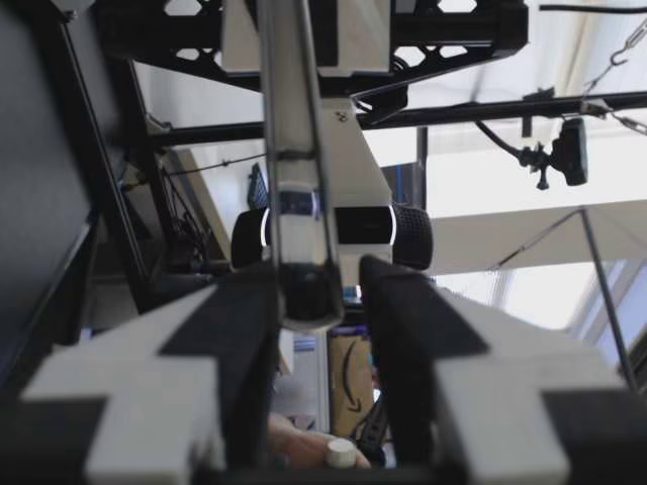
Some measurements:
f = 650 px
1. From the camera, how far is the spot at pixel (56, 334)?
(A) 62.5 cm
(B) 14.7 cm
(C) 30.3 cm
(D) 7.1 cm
A
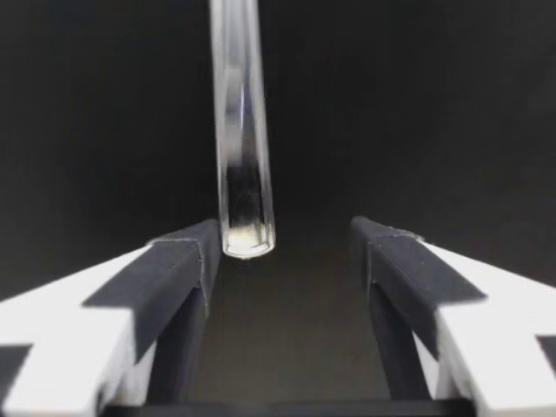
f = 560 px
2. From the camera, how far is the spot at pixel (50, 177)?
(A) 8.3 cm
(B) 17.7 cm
B
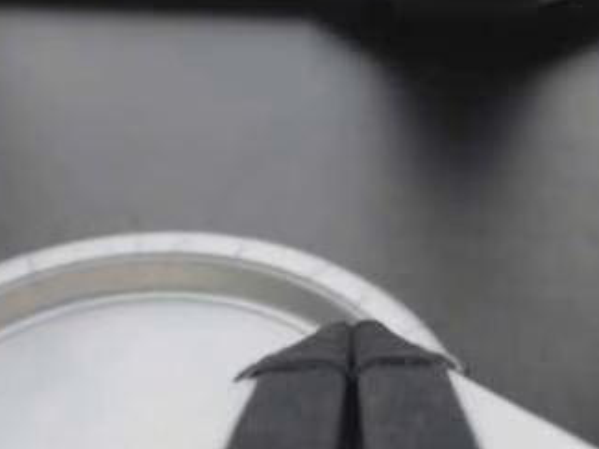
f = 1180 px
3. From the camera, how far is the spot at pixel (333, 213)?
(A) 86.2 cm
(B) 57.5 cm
B
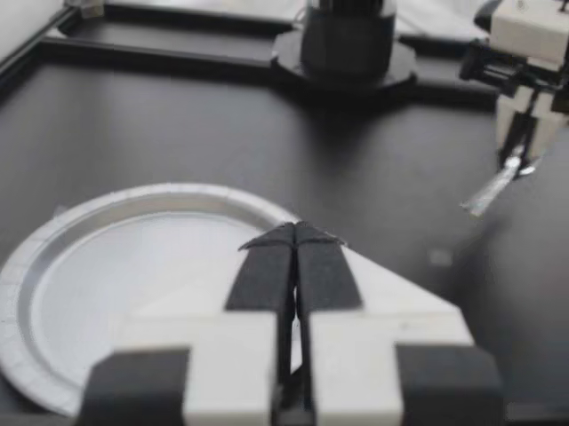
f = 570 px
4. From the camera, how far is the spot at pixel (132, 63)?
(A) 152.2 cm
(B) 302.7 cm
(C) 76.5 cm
C
